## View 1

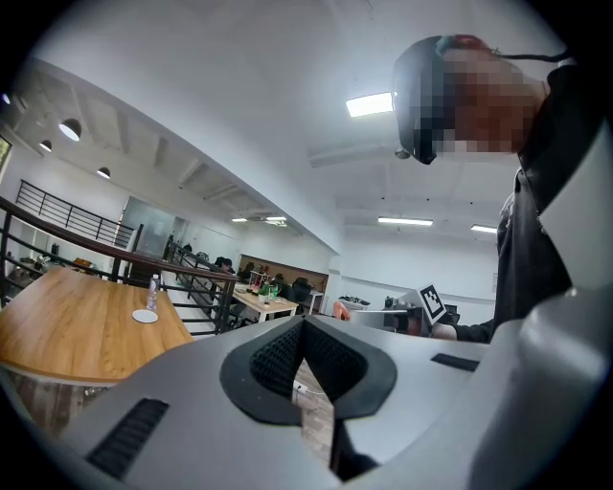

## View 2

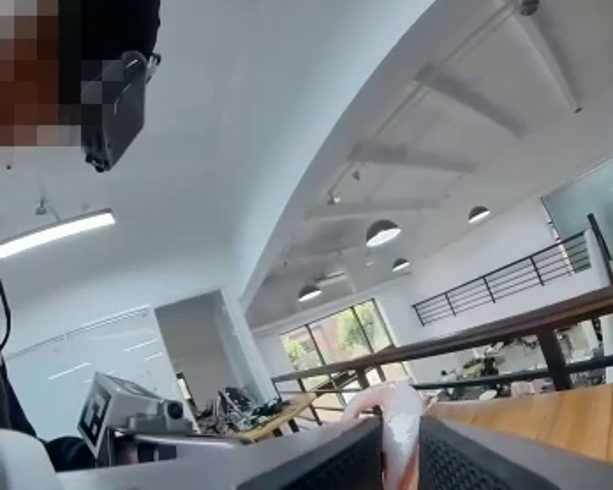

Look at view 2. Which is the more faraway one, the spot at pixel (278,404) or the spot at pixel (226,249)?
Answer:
The farther one is the spot at pixel (226,249).
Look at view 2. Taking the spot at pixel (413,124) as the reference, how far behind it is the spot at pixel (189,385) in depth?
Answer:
The spot at pixel (189,385) sits 1.42m further back.
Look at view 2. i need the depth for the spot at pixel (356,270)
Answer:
The spot at pixel (356,270) sits about 6.01m away.
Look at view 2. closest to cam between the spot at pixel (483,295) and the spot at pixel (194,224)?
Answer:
That's the spot at pixel (194,224).
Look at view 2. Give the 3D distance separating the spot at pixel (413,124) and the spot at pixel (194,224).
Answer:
2.98m or so.
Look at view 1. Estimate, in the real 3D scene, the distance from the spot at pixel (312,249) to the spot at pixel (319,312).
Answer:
Roughly 1.94m in a straight line.
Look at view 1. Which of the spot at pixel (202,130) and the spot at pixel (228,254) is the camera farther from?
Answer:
The spot at pixel (228,254) is further.
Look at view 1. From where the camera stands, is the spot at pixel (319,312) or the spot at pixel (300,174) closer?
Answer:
The spot at pixel (300,174) is the nearer one.
